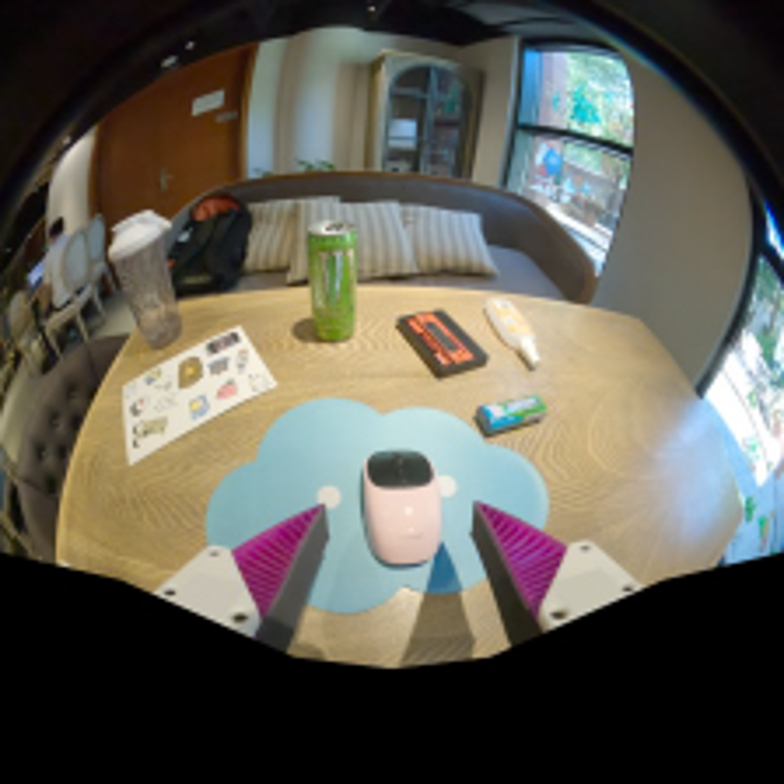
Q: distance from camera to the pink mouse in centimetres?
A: 22.8 centimetres
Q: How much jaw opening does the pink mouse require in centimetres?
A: 5.6 centimetres
